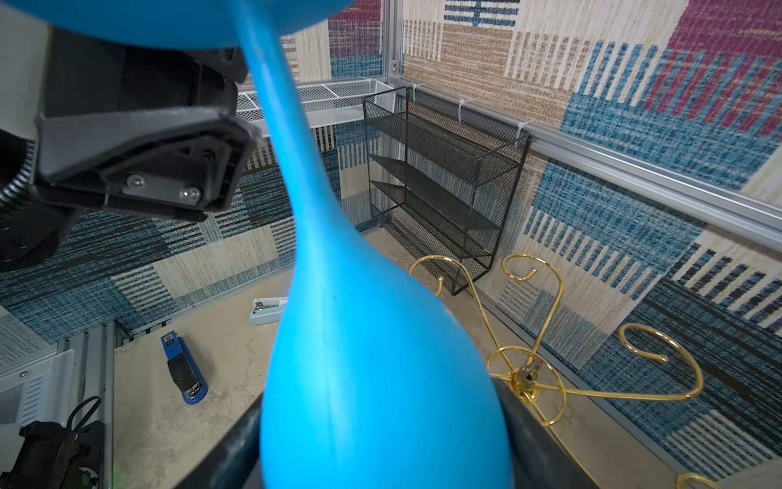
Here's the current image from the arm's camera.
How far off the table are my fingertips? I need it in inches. The drop is 17.0 inches.
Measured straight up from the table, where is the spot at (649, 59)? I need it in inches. It's 19.2 inches up.
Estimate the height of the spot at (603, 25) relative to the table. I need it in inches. It's 20.2 inches up.
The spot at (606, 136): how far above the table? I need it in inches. It's 15.6 inches up.
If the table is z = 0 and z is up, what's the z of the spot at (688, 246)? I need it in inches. Its height is 11.8 inches.
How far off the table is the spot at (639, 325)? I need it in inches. It's 6.2 inches up.
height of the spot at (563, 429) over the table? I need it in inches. It's 0.0 inches up.
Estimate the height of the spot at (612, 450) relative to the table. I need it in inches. It's 0.0 inches up.
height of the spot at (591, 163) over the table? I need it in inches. Its height is 14.6 inches.
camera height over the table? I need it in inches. It's 20.9 inches up.
